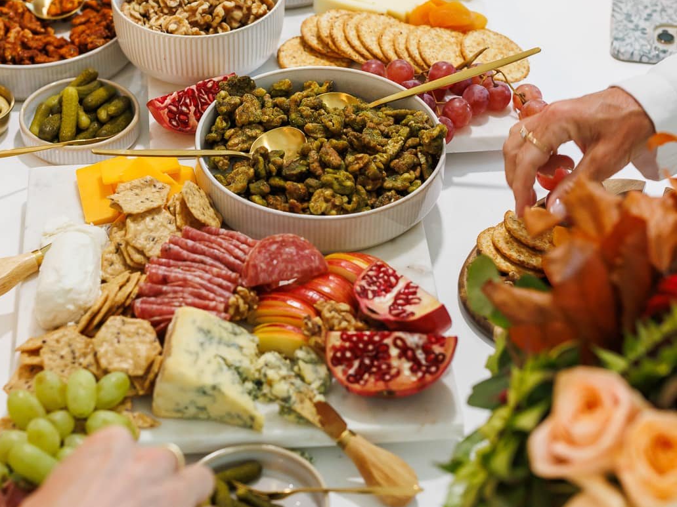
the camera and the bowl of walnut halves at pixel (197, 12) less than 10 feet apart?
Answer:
yes
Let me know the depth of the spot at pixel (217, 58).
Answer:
5 feet
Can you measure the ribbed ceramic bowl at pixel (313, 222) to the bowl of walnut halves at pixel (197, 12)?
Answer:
1 foot
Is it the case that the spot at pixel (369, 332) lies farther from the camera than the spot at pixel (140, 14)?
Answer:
no
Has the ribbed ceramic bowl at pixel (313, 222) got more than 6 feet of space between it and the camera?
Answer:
no
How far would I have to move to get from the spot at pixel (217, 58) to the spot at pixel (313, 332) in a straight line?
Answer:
1 foot
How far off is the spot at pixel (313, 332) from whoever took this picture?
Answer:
4 feet
